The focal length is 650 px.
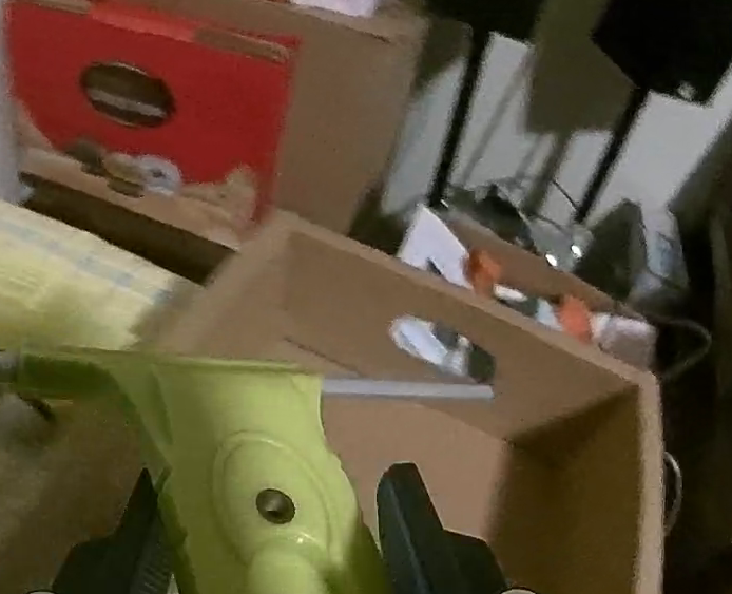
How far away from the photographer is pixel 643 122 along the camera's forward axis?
3.220 feet

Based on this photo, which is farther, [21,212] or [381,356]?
[21,212]

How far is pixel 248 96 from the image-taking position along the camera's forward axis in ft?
2.020

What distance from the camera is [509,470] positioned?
0.380 m

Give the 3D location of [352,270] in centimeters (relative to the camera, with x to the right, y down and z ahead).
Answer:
(-0.7, -1.4, 35.5)

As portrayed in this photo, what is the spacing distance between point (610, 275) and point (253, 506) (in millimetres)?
995

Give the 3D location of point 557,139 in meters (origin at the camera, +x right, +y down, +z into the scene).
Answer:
(0.329, -0.264, 1.049)

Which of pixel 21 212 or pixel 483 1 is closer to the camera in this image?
pixel 21 212

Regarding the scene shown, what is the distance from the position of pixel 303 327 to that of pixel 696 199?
886mm

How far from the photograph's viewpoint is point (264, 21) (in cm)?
64.9

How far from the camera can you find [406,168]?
3.768ft

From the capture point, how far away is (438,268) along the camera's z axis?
740mm

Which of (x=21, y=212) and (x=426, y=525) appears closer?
(x=426, y=525)

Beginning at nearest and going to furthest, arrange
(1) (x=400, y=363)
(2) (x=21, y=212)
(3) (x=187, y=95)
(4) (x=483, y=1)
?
(1) (x=400, y=363) → (2) (x=21, y=212) → (3) (x=187, y=95) → (4) (x=483, y=1)

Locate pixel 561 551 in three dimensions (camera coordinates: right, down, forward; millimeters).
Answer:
(112, 138, 329)

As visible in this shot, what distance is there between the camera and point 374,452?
0.363 meters

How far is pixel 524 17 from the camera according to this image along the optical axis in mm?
685

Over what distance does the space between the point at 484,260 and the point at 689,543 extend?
1.305 ft

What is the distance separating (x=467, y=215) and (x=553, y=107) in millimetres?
250

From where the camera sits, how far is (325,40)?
649 millimetres

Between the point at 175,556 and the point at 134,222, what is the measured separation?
0.698 m

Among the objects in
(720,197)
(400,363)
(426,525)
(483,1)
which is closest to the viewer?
(426,525)

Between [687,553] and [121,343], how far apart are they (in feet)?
1.539
